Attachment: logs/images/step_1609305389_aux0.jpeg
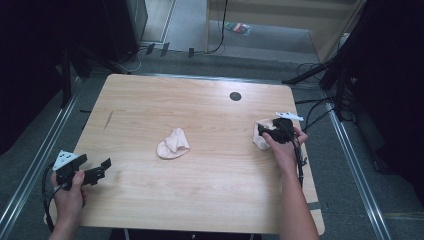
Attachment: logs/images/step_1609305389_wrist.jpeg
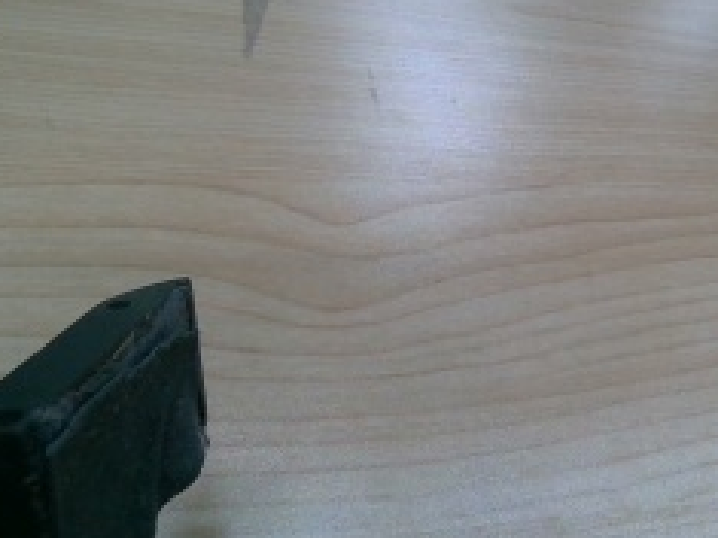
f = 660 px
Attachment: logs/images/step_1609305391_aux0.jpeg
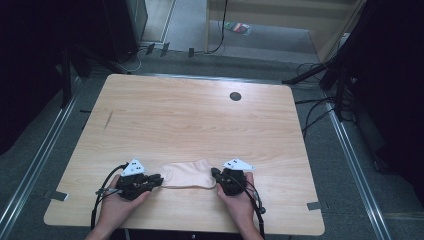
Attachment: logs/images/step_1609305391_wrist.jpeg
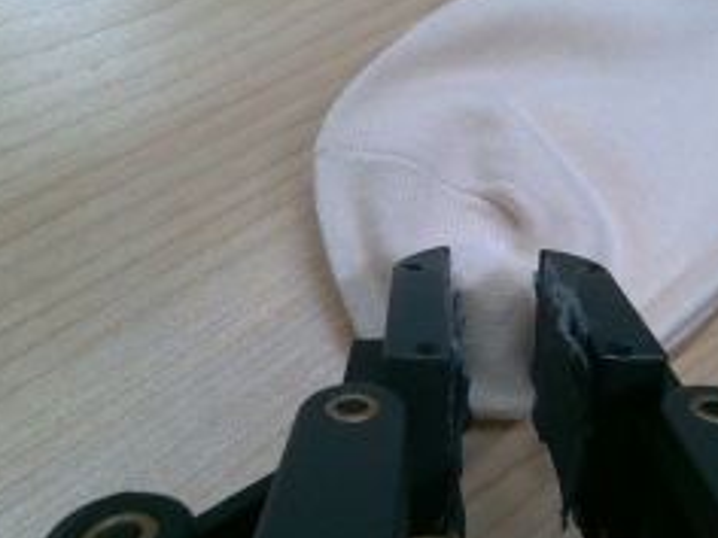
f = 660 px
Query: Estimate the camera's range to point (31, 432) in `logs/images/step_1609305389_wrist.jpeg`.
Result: 61 mm
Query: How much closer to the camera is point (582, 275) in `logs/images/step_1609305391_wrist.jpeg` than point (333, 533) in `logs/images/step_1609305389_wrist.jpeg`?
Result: 20 mm
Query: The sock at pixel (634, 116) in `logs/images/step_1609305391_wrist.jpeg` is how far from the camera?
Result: 138 mm
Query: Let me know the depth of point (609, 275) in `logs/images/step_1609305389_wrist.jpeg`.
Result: 153 mm
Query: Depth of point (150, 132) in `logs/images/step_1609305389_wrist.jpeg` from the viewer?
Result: 168 mm
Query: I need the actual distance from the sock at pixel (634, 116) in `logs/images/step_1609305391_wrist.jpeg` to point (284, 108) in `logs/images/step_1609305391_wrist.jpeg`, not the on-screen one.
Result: 74 mm
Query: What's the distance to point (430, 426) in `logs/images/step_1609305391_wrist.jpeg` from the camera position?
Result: 74 mm
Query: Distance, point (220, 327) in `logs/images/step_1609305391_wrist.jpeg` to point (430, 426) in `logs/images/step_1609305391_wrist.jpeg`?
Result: 48 mm
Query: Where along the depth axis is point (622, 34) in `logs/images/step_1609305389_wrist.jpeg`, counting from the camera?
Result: 230 mm
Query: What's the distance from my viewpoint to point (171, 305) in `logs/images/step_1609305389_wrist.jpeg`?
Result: 87 mm
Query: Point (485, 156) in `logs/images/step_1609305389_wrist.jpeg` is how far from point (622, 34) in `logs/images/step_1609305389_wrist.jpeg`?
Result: 97 mm
